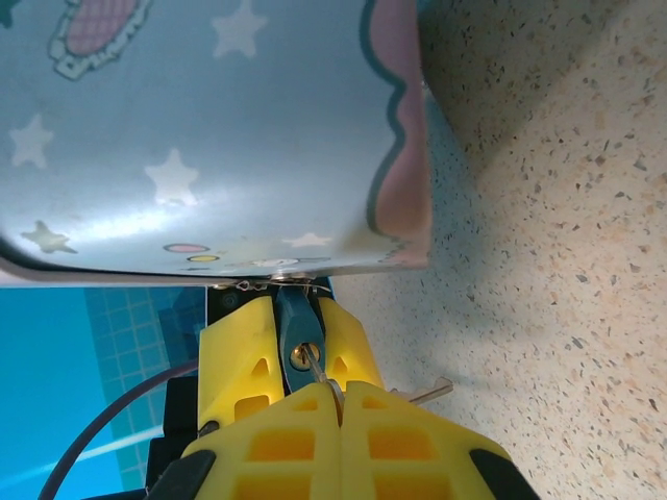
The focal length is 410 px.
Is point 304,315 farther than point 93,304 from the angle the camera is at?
No

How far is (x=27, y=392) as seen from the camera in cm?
65.4

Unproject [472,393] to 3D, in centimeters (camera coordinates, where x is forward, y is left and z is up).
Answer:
(24.7, -8.4, -8.4)

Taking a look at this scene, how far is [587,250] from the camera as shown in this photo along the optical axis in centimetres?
13.2

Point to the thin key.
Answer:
(321,377)

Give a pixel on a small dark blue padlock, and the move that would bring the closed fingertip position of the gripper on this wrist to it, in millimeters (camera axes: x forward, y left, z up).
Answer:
[297,326], offset (14, 11, 16)

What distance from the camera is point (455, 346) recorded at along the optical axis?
253mm

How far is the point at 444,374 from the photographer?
285 millimetres

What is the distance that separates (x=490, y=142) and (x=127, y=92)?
0.149 metres

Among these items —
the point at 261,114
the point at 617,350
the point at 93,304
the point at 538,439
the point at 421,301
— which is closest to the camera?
the point at 261,114

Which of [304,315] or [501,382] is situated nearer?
[304,315]

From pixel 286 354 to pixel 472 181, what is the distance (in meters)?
0.126

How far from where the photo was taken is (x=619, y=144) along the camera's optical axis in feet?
0.366

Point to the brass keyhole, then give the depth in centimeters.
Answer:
(300,357), 11.0 centimeters

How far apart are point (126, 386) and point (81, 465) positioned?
0.131 meters

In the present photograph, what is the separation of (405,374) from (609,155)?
30.1cm

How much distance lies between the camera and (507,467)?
0.193 feet

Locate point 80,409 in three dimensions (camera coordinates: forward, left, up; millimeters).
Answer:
(660, 416, -255)

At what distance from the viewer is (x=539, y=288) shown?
0.161 meters

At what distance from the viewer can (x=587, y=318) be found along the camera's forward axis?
0.460ft
